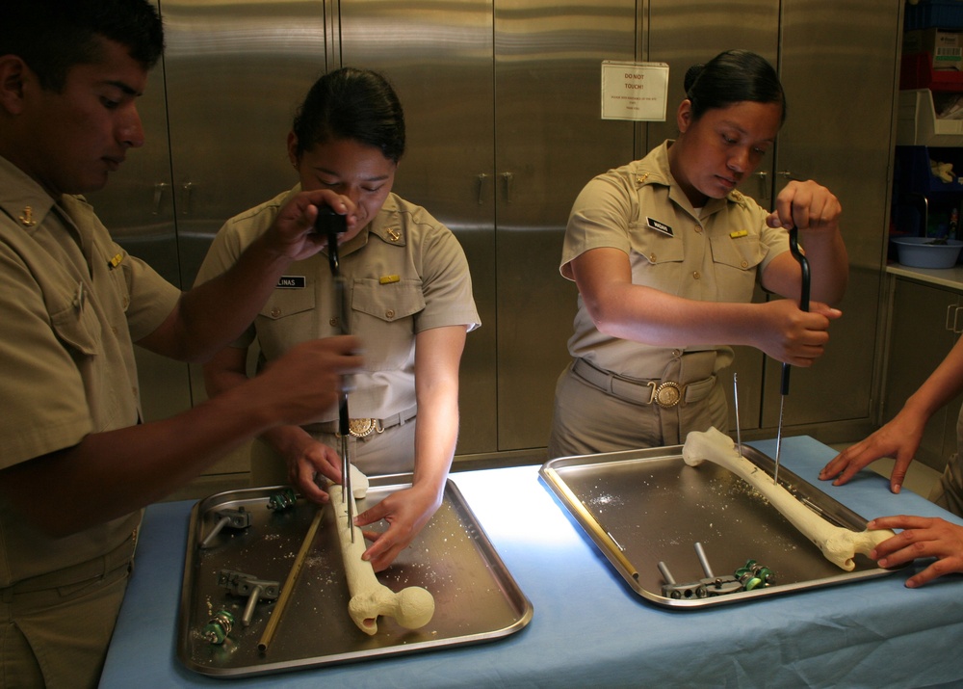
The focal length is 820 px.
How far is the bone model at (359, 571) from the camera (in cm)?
114.2
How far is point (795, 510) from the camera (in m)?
1.47
